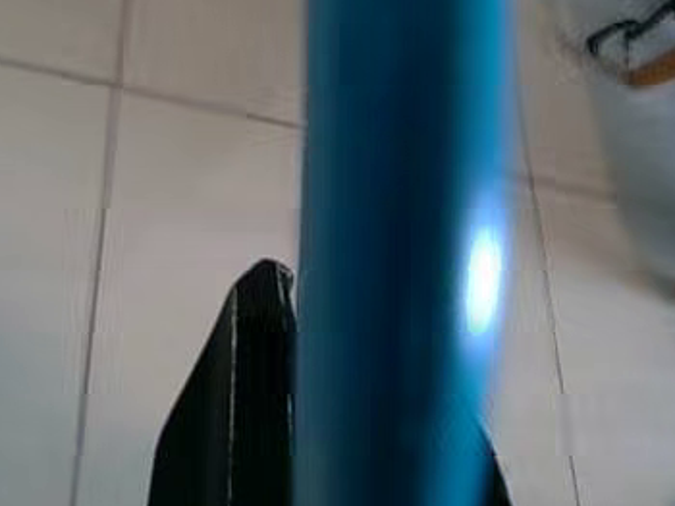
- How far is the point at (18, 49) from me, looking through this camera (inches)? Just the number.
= 31.1
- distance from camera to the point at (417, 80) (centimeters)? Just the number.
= 5.0
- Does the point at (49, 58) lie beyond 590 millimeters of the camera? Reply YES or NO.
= YES
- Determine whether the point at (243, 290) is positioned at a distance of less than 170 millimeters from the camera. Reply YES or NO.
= YES
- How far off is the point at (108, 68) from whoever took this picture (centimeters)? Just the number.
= 83.3
